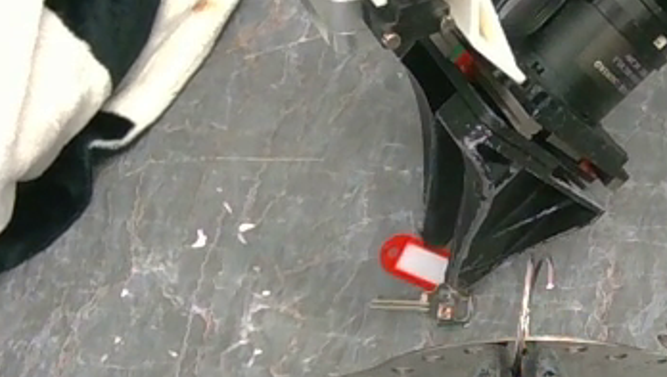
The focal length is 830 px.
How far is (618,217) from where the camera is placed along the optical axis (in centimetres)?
40.2

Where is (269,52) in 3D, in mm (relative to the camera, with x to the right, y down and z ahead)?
(-34, -80, 520)

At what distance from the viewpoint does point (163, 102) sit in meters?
0.513

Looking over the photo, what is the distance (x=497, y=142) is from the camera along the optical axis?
0.301 metres

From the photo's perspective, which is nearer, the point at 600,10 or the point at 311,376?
the point at 600,10

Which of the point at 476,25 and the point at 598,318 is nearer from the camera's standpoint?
the point at 476,25

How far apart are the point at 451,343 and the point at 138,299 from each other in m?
0.166

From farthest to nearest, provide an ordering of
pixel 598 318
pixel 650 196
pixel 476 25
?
1. pixel 650 196
2. pixel 598 318
3. pixel 476 25

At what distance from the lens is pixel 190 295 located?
0.449 meters

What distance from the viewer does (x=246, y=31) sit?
1.751 ft

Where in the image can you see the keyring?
[604,347]

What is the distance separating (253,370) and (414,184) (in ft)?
0.410

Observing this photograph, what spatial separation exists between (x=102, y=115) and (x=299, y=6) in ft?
0.429

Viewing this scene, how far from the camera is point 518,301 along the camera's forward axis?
0.394 m

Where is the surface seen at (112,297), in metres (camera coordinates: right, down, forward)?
(-0.111, 0.058, 0.462)

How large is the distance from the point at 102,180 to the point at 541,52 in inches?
11.33

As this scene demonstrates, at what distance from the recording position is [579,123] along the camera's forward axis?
0.997 feet

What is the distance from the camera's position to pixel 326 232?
1.461 ft
